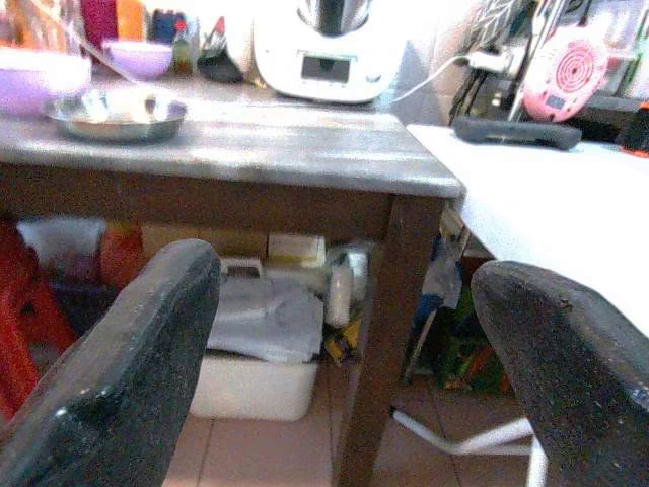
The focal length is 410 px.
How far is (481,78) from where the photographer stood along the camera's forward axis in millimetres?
886

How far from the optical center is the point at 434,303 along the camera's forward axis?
2.765 feet

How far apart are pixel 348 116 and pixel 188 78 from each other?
0.423 m

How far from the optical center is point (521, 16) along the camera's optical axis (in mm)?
808

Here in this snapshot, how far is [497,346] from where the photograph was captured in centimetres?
9.7

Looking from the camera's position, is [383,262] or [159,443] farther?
[383,262]

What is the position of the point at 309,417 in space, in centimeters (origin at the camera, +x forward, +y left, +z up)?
(99.8, 4.8, -42.7)

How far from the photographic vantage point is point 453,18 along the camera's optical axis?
39.71 inches

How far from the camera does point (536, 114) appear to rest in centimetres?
72.4

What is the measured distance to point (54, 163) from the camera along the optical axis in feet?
1.383

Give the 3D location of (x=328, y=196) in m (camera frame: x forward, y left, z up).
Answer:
(0.475, 0.002, 0.052)

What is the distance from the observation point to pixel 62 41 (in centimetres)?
72.4

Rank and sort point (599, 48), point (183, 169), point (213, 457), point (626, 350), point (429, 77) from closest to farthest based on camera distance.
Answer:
point (626, 350) → point (183, 169) → point (599, 48) → point (213, 457) → point (429, 77)

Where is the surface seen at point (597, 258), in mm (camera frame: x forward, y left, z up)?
(313, -205, -13)

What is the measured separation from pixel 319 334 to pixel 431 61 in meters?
0.737

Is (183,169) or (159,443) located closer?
(159,443)

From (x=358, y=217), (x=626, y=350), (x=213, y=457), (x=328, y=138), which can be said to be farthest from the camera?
(x=213, y=457)

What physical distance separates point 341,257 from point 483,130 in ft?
1.821

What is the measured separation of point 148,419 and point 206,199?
42.7cm

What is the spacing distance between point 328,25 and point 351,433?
740 millimetres

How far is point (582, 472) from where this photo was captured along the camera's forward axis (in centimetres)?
6.8

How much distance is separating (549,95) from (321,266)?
631 millimetres

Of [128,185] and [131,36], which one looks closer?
[128,185]
